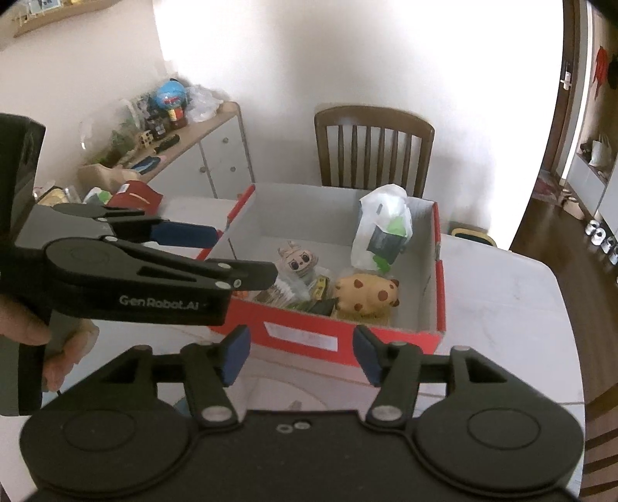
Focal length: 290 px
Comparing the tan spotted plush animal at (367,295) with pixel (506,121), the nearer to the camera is the tan spotted plush animal at (367,295).
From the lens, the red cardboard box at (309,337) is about 0.293 meters away.
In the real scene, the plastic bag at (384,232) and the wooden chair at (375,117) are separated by 0.787 meters, point to point.
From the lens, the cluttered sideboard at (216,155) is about 1.006 meters away.
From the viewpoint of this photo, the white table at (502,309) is 0.347 meters away.
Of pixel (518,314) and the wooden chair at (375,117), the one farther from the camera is the wooden chair at (375,117).
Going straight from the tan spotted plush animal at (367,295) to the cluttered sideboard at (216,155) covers 0.918 meters.
